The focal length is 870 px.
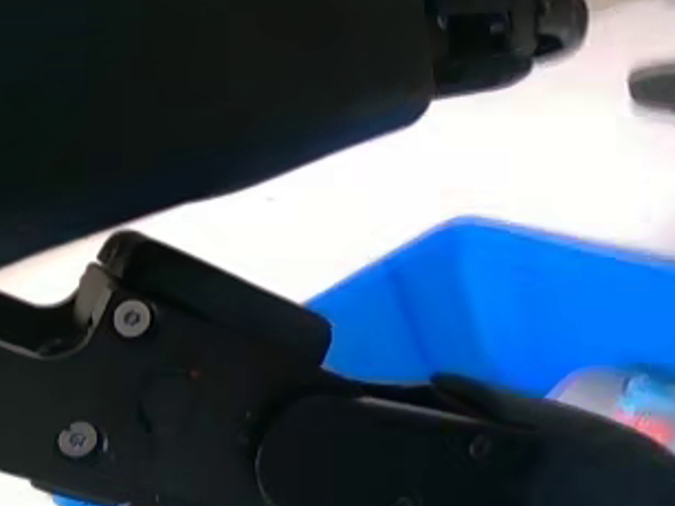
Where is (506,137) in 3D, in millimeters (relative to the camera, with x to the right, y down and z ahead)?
(89, -60, 453)

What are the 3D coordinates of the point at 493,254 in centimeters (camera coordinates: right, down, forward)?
(4.3, 0.1, 23.5)

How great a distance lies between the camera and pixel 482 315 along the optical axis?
24.7 cm

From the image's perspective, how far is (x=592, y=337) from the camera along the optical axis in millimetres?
222

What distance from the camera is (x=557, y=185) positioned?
392mm

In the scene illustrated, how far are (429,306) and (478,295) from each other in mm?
14

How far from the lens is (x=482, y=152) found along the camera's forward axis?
44.3cm

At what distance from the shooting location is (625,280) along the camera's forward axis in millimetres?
204

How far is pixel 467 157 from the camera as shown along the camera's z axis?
442mm

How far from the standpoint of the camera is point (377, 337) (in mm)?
239

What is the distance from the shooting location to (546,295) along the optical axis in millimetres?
228

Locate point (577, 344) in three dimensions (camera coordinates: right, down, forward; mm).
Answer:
(64, 25, 227)

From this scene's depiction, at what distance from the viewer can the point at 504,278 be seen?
237mm
